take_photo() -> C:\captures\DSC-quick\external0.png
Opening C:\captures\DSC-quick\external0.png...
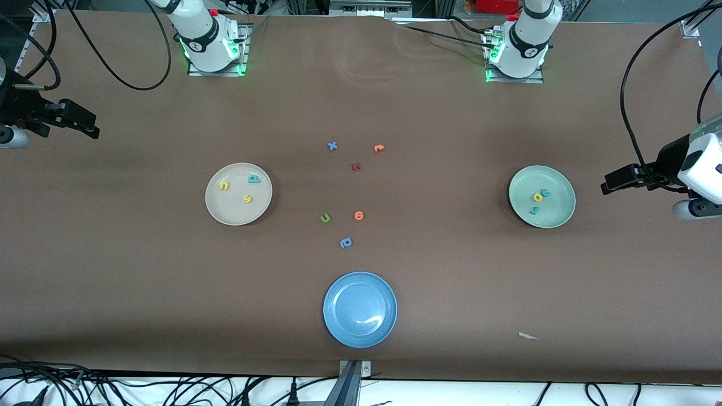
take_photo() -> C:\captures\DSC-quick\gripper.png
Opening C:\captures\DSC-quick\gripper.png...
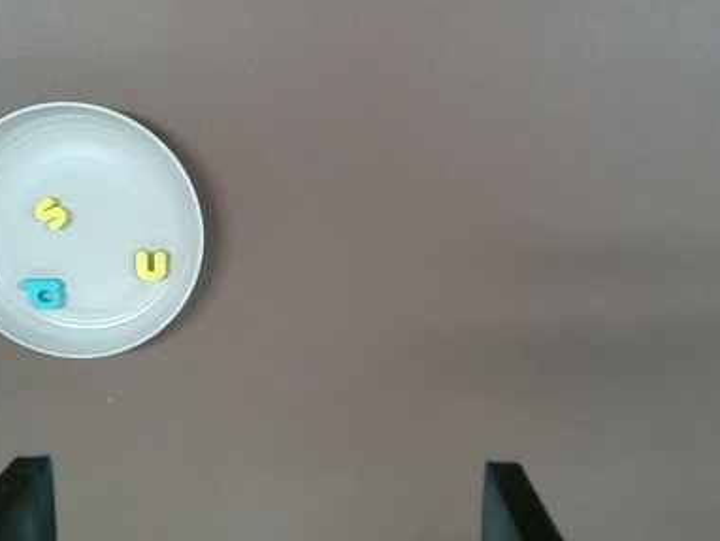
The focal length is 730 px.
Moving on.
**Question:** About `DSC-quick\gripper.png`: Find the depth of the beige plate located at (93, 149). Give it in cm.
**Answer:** 54 cm

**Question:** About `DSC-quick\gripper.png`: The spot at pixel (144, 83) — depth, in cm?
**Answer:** 54 cm

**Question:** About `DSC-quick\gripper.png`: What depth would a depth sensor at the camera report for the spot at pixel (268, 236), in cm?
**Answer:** 57 cm

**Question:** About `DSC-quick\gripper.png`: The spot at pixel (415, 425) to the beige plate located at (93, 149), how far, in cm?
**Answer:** 34 cm

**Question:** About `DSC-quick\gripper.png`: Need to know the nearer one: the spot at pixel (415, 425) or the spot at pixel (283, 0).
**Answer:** The spot at pixel (283, 0)

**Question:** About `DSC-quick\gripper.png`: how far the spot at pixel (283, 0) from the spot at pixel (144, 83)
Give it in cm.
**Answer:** 12 cm

